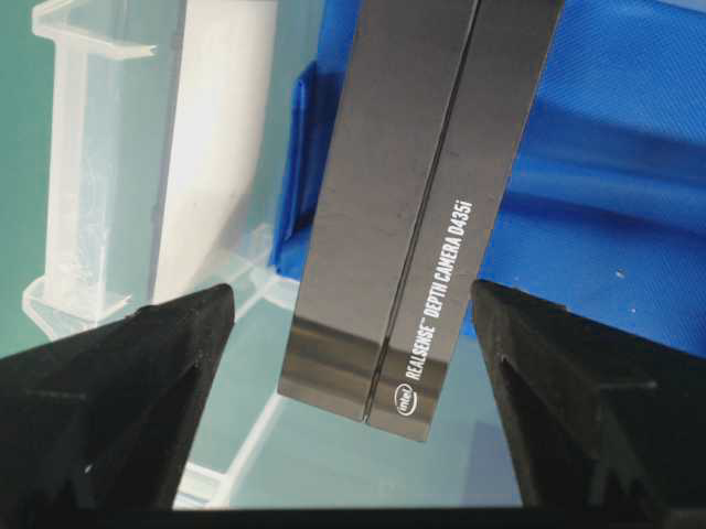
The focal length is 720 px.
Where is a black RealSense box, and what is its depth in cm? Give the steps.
Pixel: (442, 77)
Edge pixels: (326, 170), (494, 222)
Span in pixels = √((494 − 326)² + (222 − 170)²) = 176 px
Real span ≈ 5.2 cm
Depth = focal length × real span ÷ span in pixels = 720 × 5.2 ÷ 176 = 21.3 cm
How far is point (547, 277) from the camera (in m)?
0.296
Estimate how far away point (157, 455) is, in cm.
12.3
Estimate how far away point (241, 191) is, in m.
0.266
